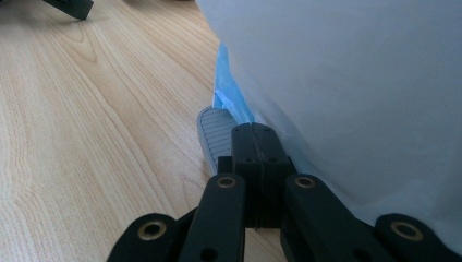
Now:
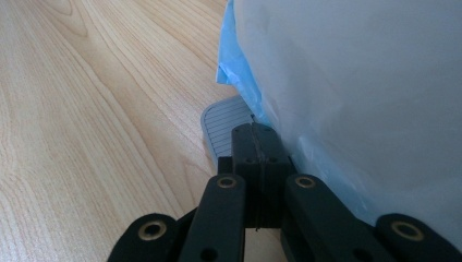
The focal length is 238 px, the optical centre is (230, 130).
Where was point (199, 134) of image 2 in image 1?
[197, 153]
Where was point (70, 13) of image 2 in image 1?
[81, 40]
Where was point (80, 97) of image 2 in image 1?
[89, 119]
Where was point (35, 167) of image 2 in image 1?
[48, 184]
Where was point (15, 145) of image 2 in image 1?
[31, 164]
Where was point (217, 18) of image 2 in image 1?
[215, 42]
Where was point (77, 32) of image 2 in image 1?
[87, 57]
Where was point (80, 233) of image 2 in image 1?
[87, 244]
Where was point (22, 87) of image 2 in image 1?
[37, 110]
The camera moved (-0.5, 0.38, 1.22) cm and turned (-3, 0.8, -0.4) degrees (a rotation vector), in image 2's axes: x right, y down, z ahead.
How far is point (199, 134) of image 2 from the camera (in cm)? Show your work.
Match in image 1: (197, 153)
Lens distortion: small
Without the rotation = (197, 153) rotated by (3, -0.8, 0.4) degrees = (194, 140)
Disparity in y = 140 - 134 = 6 px, too small to triangulate
Depth by eye ≈ 13.7 cm
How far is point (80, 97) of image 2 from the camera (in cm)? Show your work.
Match in image 1: (89, 119)
Lens distortion: small
Without the rotation = (89, 119) rotated by (3, -0.8, 0.4) degrees = (84, 105)
Disparity in y = 105 - 97 = 8 px, too small to triangulate
Depth by eye ≈ 14.9 cm
